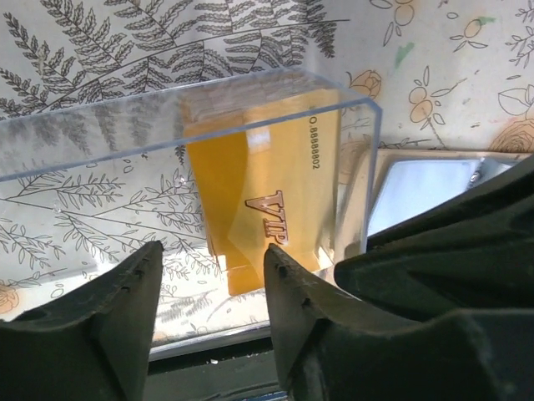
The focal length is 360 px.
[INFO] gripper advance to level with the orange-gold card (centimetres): 1.7
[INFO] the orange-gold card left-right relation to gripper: right
